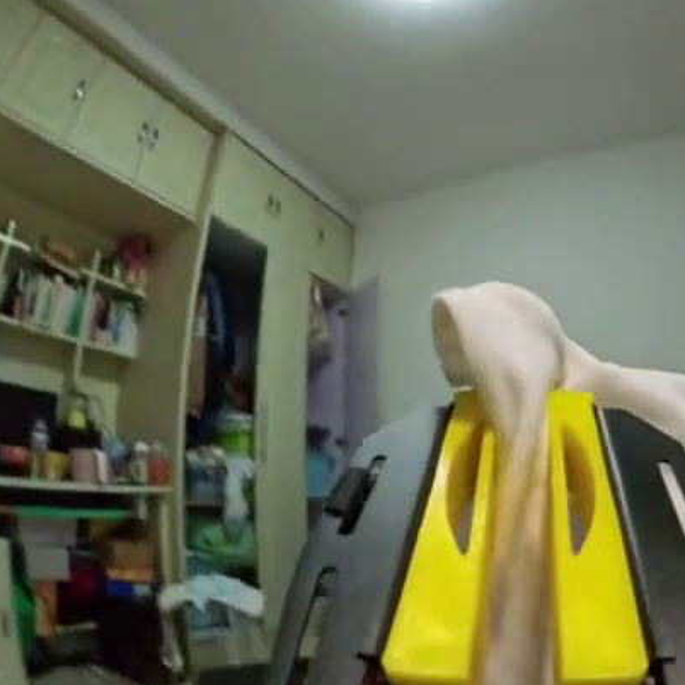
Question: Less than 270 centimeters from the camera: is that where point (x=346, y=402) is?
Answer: No.

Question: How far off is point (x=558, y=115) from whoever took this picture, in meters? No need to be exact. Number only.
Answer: 3.87

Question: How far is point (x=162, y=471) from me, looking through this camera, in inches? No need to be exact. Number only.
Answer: 135

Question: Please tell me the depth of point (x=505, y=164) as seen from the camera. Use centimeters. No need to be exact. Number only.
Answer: 461

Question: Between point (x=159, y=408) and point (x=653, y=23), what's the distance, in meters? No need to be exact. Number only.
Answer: 4.79

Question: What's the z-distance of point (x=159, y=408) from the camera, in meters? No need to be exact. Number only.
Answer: 3.64

